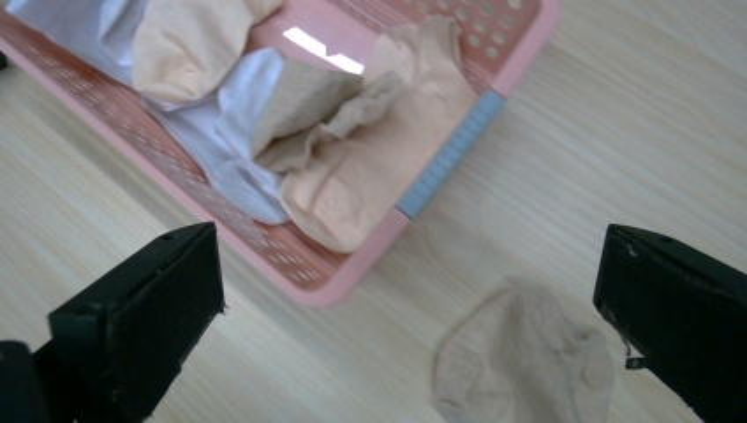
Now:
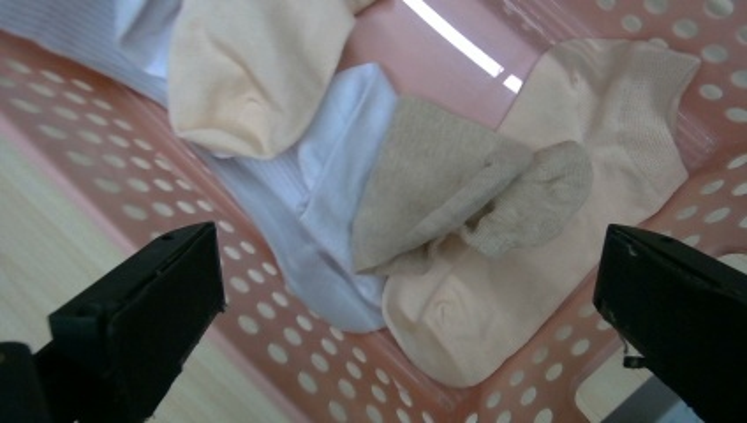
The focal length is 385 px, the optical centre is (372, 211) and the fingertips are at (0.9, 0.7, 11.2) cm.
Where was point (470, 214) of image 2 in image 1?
[325, 115]
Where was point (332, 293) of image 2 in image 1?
[247, 198]
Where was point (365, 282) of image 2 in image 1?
[265, 177]
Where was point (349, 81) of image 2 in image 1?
[255, 57]
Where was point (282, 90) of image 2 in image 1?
[206, 55]
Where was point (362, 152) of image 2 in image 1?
[261, 94]
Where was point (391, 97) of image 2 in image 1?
[281, 63]
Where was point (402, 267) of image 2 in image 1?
[289, 161]
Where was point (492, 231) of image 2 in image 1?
[337, 121]
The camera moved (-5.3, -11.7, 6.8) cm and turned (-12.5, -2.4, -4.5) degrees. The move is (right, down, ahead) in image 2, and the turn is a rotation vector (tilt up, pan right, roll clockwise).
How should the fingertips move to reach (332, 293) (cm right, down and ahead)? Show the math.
Same point in image 1: (247, 198)
Lens distortion: small
With the camera's turn undone = (247, 198) rotated by (12.5, 2.4, 4.5) degrees = (265, 103)
Shift in y = 103 − 293 = -190 px
Pixels from centre = 103 − 211 = -108 px
Depth = (focal length × move down − pixels from centre × move ahead) / shift = (385 × (-11.7) − (-108) × 6.8) / (-190) = (-4504.5 − (-734.4)) / (-190) = -3770.1 / (-190) = 19.8 cm
Right of the camera = (x − centre x) × depth / focal length = (332 − 372) × 19.8 / 385 = -2.1 cm
Down from the camera = (y − centre y) × depth / focal length = (293 − 211) × 19.8 / 385 = 4.2 cm
From the fingertips = (right, down, depth) − fingertips = (-2.1, 4.2, 19.8) − (0.9, 0.7, 11.2) = (-3.0, 3.5, 8.6) cm
If I closed now, would that point be between the fingertips? no
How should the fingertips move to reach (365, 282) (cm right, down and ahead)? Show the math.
Same point in image 1: (265, 177)
Lens distortion: small
With the camera's turn undone = (265, 177) rotated by (12.5, 2.4, 4.5) degrees = (284, 82)
Shift in y = 82 − 282 = -200 px
Pixels from centre = 82 − 211 = -129 px
Depth = (focal length × move down − pixels from centre × move ahead) / shift = (385 × (-11.7) − (-129) × 6.8) / (-200) = (-4504.5 − (-877.2)) / (-200) = -3627.3 / (-200) = 18.1 cm
Right of the camera = (x − centre x) × depth / focal length = (365 − 372) × 18.1 / 385 = -0.3 cm
Down from the camera = (y − centre y) × depth / focal length = (282 − 211) × 18.1 / 385 = 3.3 cm
From the fingertips = (right, down, depth) − fingertips = (-0.3, 3.3, 18.1) − (0.9, 0.7, 11.2) = (-1.2, 2.6, 6.9) cm
If I closed now, would that point be between the fingertips? no
